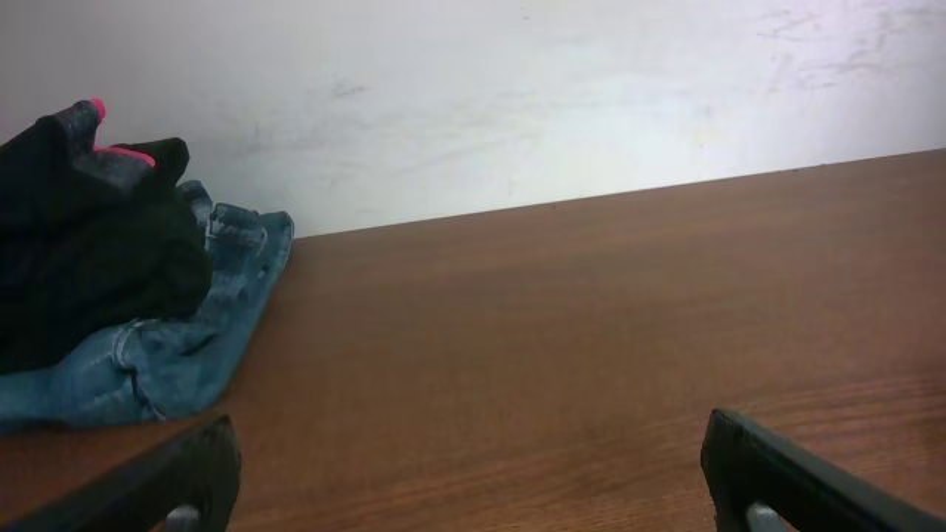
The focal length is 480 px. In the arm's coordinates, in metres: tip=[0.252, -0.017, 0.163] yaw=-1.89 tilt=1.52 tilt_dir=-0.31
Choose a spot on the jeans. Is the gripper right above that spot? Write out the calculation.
Jeans: at (150, 370)
Where the gripper would land: below the picture
Offset right in the picture ≈ -0.238 m
Offset up in the picture ≈ 0.189 m
Picture right, in the arm's axes = (cos(yaw), sin(yaw)) = (cos(-1.89), sin(-1.89)) = (-0.314, -0.949)
Picture up, in the arm's axes = (-sin(yaw), cos(yaw)) = (0.949, -0.314)
Move = offset right * picture right + offset up * picture up = -0.238 * (-0.314, -0.949) + 0.189 * (0.949, -0.314) = (0.254, 0.167) m
New position = tip + move = (0.252, -0.017) + (0.254, 0.167) = (0.506, 0.150) m
Distance to move = sqrt(0.254^2 + 0.167^2) = 0.304 m
Lined up (within 0.02 m)? 0.304 >= 0.02, so no
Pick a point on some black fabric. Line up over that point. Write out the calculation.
Black fabric: at (104, 256)
Where the gripper would land: below the picture
Offset right in the picture ≈ -0.277 m
Offset up in the picture ≈ 0.240 m
Picture right, in the arm's axes = (cos(yaw), sin(yaw)) = (cos(-1.89), sin(-1.89)) = (-0.314, -0.949)
Picture up, in the arm's axes = (-sin(yaw), cos(yaw)) = (0.949, -0.314)
Move = offset right * picture right + offset up * picture up = -0.277 * (-0.314, -0.949) + 0.240 * (0.949, -0.314) = (0.315, 0.188) m
New position = tip + move = (0.252, -0.017) + (0.315, 0.188) = (0.567, 0.171) m
Distance to move = sqrt(0.315^2 + 0.188^2) = 0.367 m
Lined up before the move (within 0.02 m)? 0.367 >= 0.02, so no
